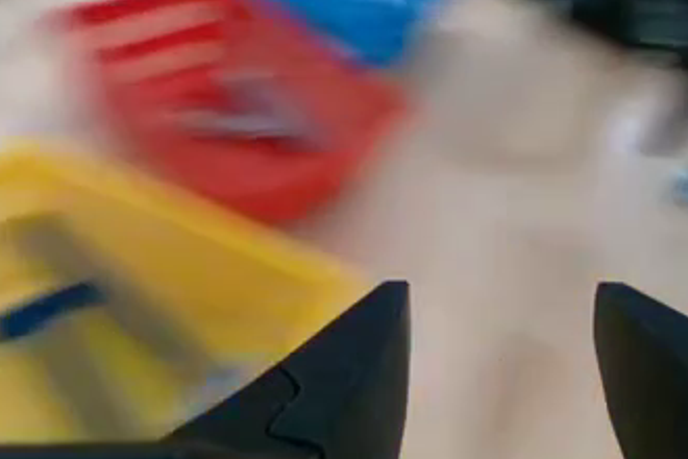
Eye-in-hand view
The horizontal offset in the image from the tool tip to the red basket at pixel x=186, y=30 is 165mm to the left.
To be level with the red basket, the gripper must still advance 312mm.
